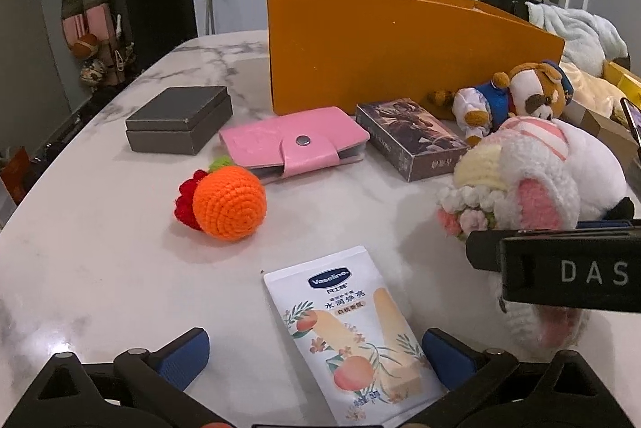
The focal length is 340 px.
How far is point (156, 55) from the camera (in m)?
2.516
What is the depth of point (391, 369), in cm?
14.1
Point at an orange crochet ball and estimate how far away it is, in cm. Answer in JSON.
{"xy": [229, 202], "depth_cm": 17.0}
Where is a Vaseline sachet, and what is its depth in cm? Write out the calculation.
Location: (349, 334)
Opposite edges: (305, 362), (399, 310)
Apparent span = sqrt((399 - 305)**2 + (362 - 310)**2) = 107 px
Physical span ~ 5.2 cm
Depth = focal length * physical span / apparent span = 340 * 5.2 / 107 = 16.5 cm
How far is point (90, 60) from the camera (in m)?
1.839
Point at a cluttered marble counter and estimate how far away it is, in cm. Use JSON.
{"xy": [68, 266], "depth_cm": 18.3}
